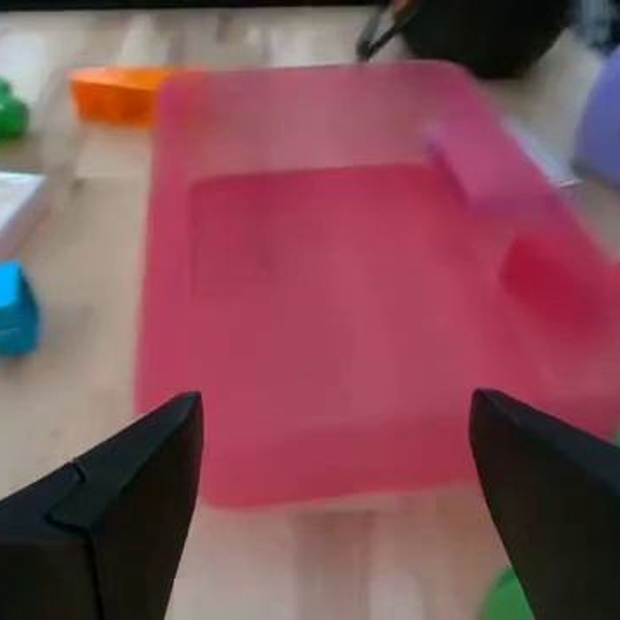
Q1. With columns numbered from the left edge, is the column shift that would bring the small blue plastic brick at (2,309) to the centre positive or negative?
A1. Positive

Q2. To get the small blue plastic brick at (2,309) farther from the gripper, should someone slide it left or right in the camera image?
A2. Left

